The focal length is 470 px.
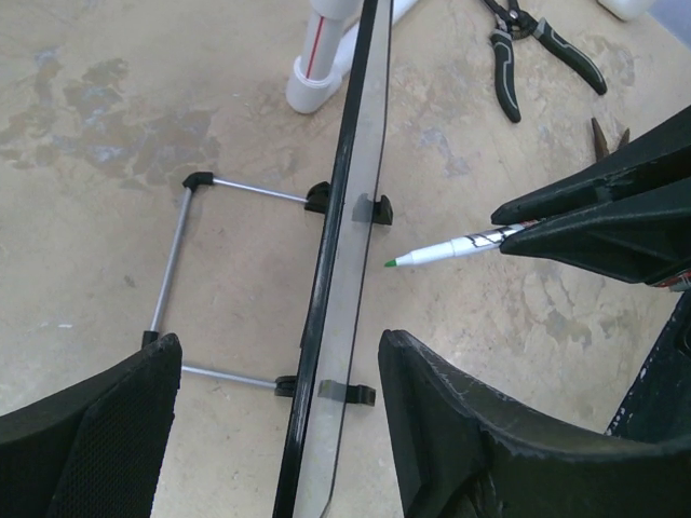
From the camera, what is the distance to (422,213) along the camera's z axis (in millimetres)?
417

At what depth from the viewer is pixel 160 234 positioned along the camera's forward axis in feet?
1.151

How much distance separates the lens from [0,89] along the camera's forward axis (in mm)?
348

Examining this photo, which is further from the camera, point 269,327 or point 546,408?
point 546,408

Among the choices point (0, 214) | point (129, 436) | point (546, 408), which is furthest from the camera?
point (546, 408)

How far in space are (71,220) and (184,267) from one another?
0.091 meters

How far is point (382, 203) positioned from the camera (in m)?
0.379

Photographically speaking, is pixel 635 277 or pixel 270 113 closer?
pixel 635 277

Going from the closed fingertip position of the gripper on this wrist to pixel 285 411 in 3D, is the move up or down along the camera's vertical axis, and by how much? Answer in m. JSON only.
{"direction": "down", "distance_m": 0.088}

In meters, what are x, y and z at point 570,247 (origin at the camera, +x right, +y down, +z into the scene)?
(0.110, -0.006, 0.235)

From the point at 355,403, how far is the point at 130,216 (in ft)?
0.735

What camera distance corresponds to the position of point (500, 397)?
96 mm

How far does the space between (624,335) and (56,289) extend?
480mm

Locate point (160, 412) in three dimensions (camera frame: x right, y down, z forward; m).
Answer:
(-0.044, 0.037, 0.107)

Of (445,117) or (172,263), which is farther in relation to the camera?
(445,117)

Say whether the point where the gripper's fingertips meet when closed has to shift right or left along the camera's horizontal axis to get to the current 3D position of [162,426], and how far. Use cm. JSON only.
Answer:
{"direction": "left", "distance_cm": 2.6}

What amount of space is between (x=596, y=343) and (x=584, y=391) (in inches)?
1.79

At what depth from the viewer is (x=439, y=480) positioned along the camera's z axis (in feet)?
0.279

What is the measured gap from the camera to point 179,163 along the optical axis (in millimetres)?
371

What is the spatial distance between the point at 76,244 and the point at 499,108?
1.330ft

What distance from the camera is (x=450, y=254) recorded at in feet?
0.783

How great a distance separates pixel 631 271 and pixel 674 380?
264 mm

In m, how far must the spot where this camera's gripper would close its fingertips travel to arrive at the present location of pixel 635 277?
0.192

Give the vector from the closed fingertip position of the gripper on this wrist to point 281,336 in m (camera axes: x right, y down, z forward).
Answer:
(-0.032, 0.034, 0.208)

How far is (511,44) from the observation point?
488 millimetres

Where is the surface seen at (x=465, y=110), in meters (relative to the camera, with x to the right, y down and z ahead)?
(0.116, -0.145, 0.461)

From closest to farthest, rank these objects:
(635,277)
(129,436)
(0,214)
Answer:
(129,436) → (635,277) → (0,214)
